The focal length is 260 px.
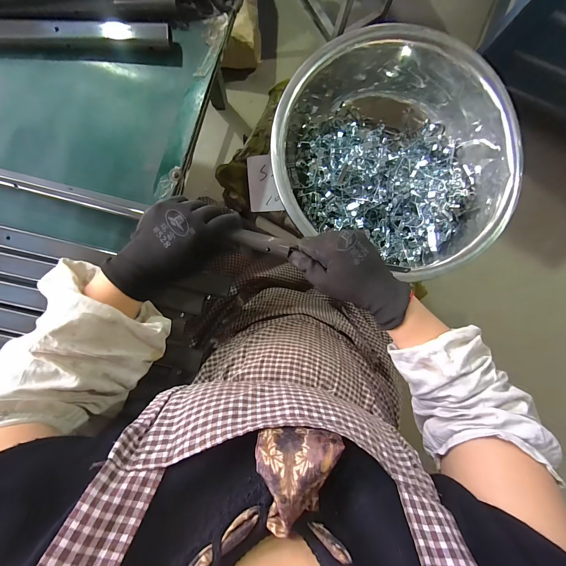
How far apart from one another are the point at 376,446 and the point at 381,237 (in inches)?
13.41

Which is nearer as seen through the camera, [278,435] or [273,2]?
[278,435]

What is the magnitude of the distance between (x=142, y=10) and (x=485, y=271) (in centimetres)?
187.1

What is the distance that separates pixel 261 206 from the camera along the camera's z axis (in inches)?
19.36

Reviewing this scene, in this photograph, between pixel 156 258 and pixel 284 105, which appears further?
pixel 284 105

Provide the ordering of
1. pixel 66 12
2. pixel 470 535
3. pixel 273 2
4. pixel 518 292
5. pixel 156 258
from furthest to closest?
1. pixel 518 292
2. pixel 273 2
3. pixel 66 12
4. pixel 156 258
5. pixel 470 535

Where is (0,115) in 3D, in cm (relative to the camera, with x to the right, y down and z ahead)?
(-37.4, -22.2, 35.1)

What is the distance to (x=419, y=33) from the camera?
400 millimetres

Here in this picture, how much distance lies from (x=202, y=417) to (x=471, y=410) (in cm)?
26.7

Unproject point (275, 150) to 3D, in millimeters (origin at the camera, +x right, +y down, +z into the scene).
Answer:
(-11, -196, 392)

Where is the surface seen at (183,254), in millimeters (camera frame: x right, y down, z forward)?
(-113, -32, 301)

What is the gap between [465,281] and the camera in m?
1.674

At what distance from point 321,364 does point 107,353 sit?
9.47 inches

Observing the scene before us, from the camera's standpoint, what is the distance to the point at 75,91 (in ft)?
1.189

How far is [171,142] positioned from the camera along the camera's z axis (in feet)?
1.174

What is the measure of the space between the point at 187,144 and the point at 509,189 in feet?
1.603

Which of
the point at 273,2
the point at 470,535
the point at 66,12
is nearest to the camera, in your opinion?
the point at 470,535

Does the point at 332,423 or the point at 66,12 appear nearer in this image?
the point at 332,423

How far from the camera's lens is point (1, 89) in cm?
35.4

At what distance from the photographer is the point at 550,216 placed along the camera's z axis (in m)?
1.255

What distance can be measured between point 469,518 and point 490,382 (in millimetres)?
141

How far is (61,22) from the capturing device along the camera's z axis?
1.118 feet

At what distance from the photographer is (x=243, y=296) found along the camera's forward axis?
52.3cm
